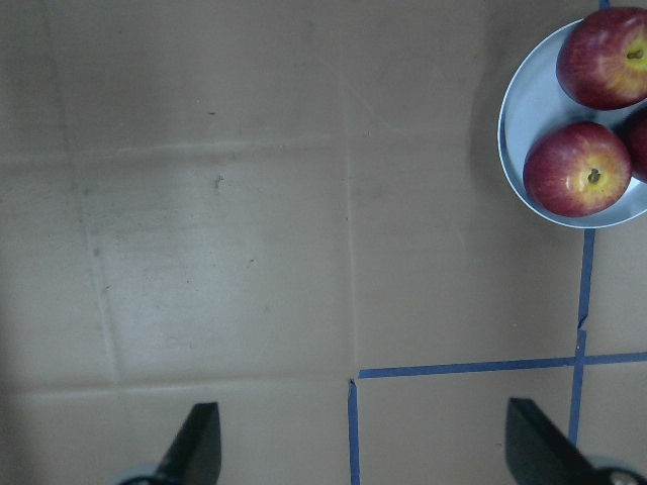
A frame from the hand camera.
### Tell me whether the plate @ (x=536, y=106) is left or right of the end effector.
right

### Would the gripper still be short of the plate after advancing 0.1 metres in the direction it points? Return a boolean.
true

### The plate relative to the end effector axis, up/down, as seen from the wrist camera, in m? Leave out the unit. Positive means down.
-0.15

